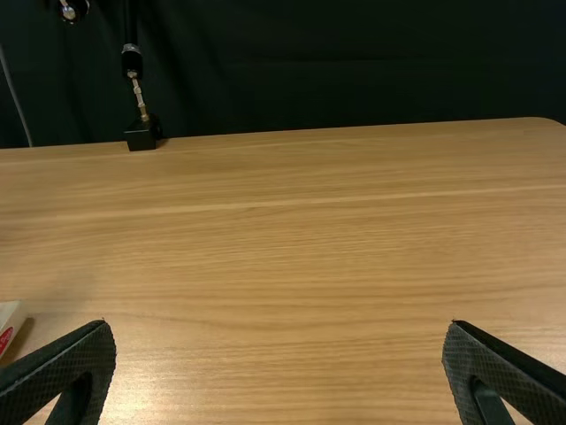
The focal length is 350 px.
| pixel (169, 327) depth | 27.7 centimeters |
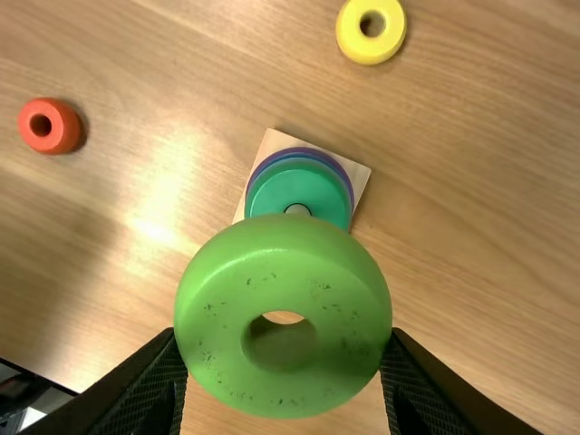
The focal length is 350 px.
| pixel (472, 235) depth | 28.3 centimeters |
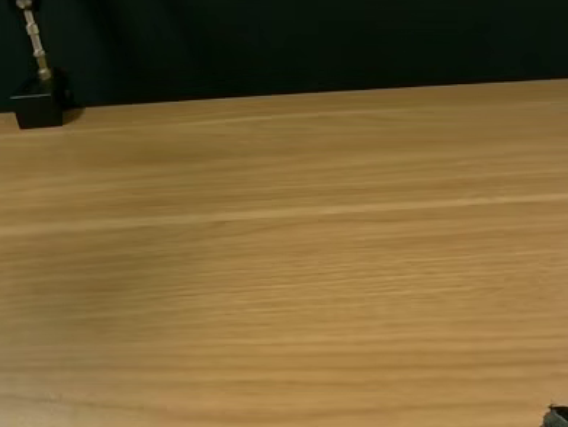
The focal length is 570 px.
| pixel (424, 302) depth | 33.2 centimeters |
